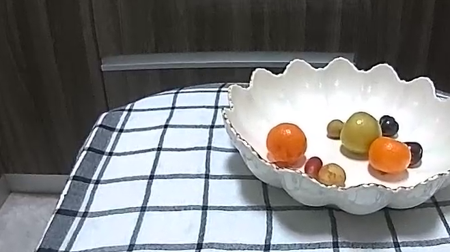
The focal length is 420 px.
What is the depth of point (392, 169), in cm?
41.6
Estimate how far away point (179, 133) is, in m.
0.53
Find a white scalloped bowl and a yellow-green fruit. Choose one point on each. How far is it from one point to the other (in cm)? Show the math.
White scalloped bowl: at (308, 97), depth ~ 54.6 cm
Yellow-green fruit: at (362, 127), depth ~ 44.6 cm
Difference across the image ~ 6.1 cm
Depth difference = 54.6 - 44.6 = 10.0 cm
Total distance = sqrt(difference across the image**2 + depth difference**2) = sqrt(6.1**2 + 10.0**2) = 11.7 cm
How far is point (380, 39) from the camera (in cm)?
87.6
